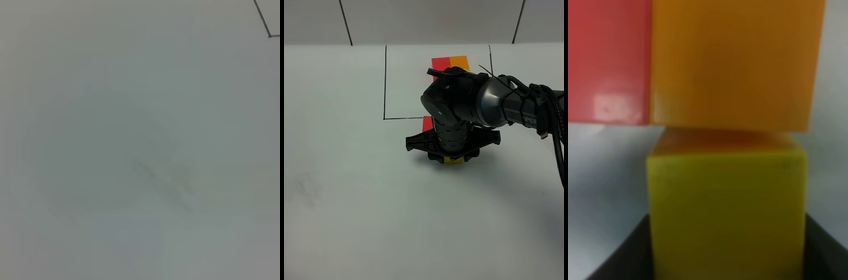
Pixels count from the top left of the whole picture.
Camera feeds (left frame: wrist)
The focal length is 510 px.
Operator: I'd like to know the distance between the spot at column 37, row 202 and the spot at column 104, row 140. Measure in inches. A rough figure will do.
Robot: 3 in
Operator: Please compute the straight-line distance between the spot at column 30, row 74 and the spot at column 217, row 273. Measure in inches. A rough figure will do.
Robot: 10 in
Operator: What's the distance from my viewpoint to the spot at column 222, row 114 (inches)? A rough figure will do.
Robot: 18 in
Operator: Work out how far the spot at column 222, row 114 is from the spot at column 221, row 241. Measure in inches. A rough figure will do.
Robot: 5 in
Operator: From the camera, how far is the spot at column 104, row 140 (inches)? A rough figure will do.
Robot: 17 in
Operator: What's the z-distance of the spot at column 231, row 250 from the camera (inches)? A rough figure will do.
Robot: 15 in
